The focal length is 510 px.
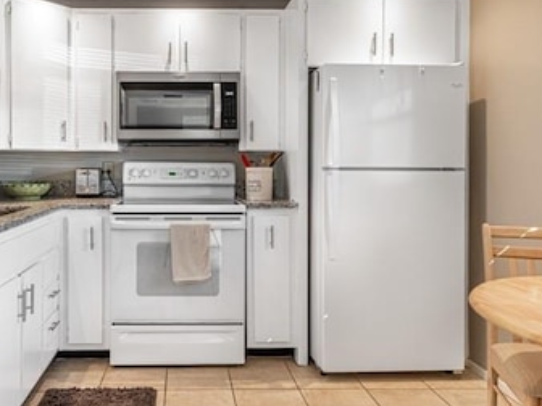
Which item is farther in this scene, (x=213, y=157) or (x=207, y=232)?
(x=213, y=157)

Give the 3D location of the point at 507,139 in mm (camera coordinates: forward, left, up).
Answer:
(2915, -1217, 346)

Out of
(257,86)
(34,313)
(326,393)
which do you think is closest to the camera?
(34,313)

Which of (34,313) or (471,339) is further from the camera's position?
(471,339)

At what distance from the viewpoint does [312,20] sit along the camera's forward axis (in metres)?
3.14

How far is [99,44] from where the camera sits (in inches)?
128

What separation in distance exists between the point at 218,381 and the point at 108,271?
0.90 meters

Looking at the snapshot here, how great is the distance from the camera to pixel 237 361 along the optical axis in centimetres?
312

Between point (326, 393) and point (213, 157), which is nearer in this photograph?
point (326, 393)

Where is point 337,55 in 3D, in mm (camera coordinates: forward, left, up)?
(3178, -391, 905)

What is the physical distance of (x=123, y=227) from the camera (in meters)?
2.94

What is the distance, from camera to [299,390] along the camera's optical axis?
2882 mm

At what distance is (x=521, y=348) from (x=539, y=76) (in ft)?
4.27

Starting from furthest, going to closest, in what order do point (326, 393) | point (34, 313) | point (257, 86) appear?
point (257, 86)
point (326, 393)
point (34, 313)

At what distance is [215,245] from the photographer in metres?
3.05

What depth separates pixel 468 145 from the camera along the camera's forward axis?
3277 mm

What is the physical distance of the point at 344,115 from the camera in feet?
9.59

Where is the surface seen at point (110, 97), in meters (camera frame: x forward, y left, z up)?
(3.31, 1.09, 0.71)

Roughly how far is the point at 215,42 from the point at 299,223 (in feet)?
4.32

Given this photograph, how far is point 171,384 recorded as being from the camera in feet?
9.31

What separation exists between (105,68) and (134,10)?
1.42 ft

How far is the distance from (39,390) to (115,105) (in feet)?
5.87

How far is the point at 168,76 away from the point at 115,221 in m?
1.03
